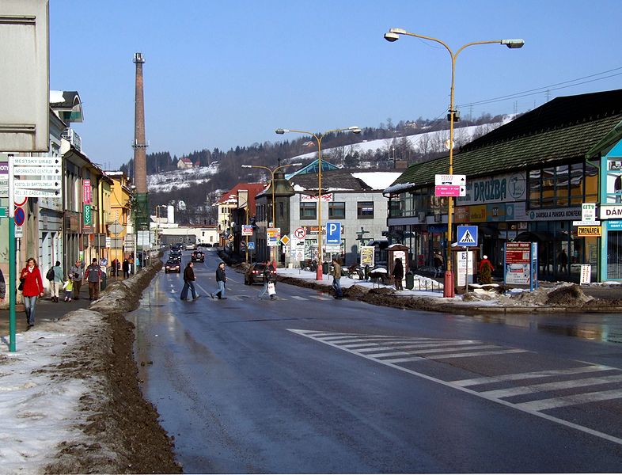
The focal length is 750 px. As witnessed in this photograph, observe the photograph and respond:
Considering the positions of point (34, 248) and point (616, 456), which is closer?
point (616, 456)

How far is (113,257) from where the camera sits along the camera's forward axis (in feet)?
254

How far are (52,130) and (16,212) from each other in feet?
57.2

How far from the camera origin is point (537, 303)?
1048 inches

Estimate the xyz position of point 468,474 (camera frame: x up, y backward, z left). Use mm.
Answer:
(-2180, -6871, -1452)

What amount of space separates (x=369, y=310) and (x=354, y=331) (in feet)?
26.3

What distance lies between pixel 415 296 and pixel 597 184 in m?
12.9

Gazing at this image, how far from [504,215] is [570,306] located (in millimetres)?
21967

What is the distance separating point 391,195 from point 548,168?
92.0 ft

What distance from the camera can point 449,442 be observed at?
316 inches

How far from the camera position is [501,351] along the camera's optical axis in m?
15.2

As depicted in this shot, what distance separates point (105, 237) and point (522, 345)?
1961 inches

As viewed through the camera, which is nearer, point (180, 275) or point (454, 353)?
point (454, 353)

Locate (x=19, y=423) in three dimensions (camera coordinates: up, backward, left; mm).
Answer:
(-1995, -8031, 3135)

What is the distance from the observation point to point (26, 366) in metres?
12.2

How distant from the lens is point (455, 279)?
34.8 meters

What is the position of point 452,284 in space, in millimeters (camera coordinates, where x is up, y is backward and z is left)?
(-1898, -30109, -5693)

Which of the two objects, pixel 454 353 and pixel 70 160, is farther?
pixel 70 160

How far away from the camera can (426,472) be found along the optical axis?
22.9ft

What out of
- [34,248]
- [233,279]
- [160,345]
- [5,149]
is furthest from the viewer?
[233,279]

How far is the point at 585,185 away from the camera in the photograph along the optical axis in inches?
1537

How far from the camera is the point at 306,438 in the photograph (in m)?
8.40

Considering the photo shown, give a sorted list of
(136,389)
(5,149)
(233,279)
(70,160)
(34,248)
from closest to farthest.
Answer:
(5,149)
(136,389)
(34,248)
(70,160)
(233,279)
